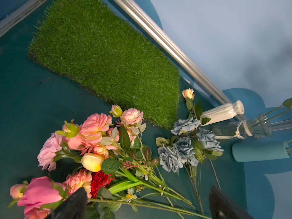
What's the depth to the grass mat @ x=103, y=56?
That's 37.8 centimeters.
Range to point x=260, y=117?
Close to 46.0 centimeters.
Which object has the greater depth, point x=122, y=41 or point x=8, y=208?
Point x=122, y=41.
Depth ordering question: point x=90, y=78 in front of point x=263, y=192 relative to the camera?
yes
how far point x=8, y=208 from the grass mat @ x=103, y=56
My estimate is 37.4 centimeters.
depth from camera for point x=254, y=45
Point x=254, y=45 sits about 43.8 centimeters away.
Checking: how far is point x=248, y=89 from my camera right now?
Somewhere near 57.8 centimeters.
